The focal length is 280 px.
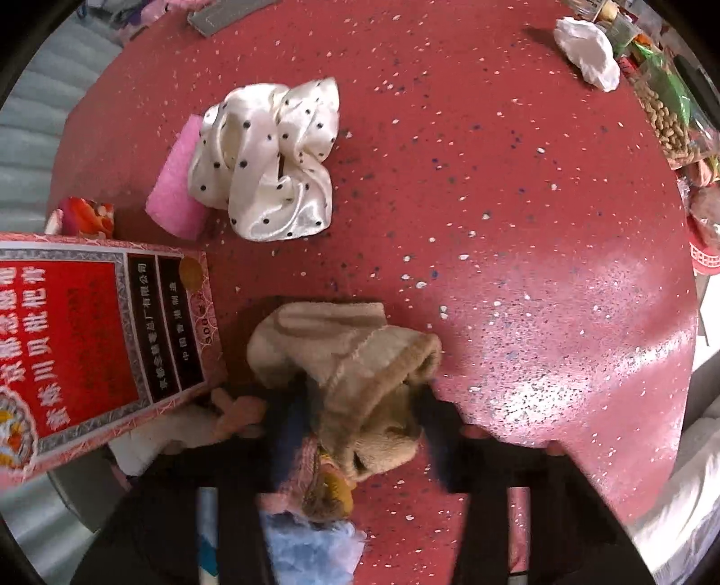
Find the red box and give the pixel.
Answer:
[90, 341]

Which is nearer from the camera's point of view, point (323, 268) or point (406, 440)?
point (406, 440)

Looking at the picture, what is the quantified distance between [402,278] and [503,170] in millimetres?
78

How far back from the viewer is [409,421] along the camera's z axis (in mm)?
104

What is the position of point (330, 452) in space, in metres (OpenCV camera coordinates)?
(-0.013, 0.058, 0.100)

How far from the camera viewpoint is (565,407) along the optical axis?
0.122m

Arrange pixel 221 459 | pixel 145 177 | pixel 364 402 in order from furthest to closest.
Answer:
pixel 145 177 > pixel 364 402 > pixel 221 459

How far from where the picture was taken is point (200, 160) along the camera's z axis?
9.0cm

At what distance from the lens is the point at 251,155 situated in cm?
8.3

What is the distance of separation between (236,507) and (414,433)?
76mm

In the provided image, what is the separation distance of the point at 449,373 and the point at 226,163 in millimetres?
139

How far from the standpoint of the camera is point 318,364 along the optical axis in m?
0.102

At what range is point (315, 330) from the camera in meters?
0.114

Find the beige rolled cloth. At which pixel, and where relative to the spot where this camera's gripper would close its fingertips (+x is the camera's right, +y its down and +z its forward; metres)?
(355,360), offset (-0.004, -0.018, -0.030)

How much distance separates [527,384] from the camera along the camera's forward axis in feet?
0.409

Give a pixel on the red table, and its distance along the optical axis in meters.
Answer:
[517,224], 0.118 meters

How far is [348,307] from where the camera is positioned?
120 mm

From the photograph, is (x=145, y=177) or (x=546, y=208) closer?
(x=546, y=208)

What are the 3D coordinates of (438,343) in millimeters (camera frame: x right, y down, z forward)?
(30, 14, 108)

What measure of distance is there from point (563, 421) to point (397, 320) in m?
0.120
